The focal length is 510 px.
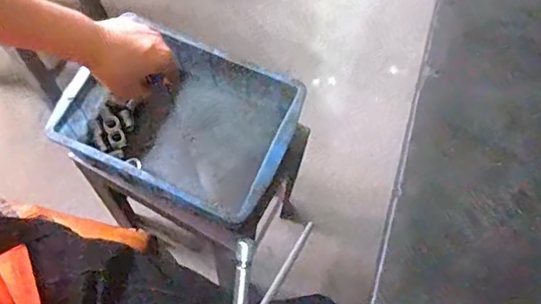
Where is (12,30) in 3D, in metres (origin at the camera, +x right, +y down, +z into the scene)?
(-0.214, -0.100, 0.414)

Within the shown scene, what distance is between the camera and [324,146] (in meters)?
1.012

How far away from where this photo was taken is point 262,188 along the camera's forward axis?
0.536m

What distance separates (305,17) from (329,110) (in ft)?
0.896

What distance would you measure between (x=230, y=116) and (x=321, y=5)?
0.653m

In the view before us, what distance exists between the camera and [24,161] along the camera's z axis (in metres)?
0.998

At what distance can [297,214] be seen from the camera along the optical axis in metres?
0.963

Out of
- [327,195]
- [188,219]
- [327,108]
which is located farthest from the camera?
[327,108]

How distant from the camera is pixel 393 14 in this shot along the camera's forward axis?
109.6 cm

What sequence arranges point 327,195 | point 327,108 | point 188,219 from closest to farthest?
point 188,219, point 327,195, point 327,108

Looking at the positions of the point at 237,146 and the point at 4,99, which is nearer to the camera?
the point at 237,146

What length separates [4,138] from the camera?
1.016 m

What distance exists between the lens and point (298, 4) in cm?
122.3

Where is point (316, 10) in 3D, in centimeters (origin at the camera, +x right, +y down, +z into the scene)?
(10.7, -32.7, 119.2)

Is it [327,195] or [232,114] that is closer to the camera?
[232,114]

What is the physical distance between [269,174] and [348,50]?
62.9cm

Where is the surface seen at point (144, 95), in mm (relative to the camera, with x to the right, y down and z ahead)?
(-155, -70, 624)

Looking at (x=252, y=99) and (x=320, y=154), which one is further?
(x=320, y=154)

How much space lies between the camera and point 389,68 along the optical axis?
1042 millimetres

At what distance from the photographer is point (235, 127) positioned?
24.96 inches

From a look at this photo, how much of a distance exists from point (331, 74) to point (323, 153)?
0.619 ft

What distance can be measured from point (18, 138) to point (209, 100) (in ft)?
1.890

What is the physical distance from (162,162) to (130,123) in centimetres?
6.2
